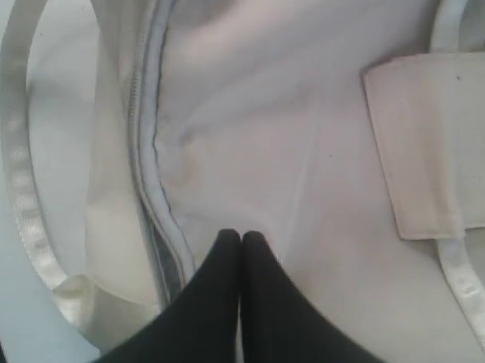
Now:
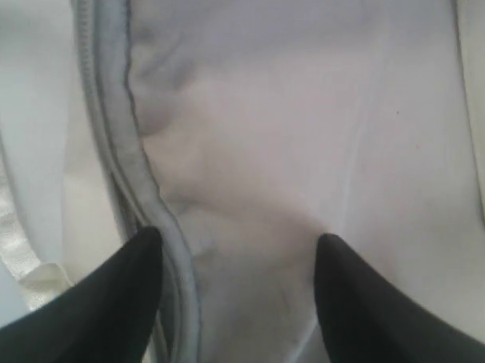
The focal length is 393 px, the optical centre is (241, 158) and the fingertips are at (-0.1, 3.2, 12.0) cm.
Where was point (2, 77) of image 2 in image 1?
[37, 131]
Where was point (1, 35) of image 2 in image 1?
[38, 98]
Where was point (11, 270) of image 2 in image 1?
[46, 282]
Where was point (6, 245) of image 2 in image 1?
[40, 263]
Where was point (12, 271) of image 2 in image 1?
[46, 283]
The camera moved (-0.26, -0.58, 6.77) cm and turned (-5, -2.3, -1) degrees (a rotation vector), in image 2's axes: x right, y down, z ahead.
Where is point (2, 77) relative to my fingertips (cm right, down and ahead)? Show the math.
Same point in image 1: (37, 131)
Lens distortion: small
With the camera's turn undone = (37, 131) rotated by (5, 2.3, 1) degrees = (55, 94)
Disparity in x = 55 - 2 = 53 px
Pixels from centre = 55 - 241 = -186 px
Depth = (focal length * move right - pixels from centre * move ahead) / disparity = (393 * (-0.26) - (-186) * 6.77) / 53 = (-102.18 - (-1259.22)) / 53 = 1157.04 / 53 = 21.8 cm
Right of the camera ≈ -13.1 cm
Down from the camera ≈ -4.4 cm
Offset = (right, down, depth) - fingertips = (-13.1, -4.4, 21.8) - (-0.1, 3.2, 12.0) = (-13.0, -7.6, 9.8) cm
Between the fingers? no
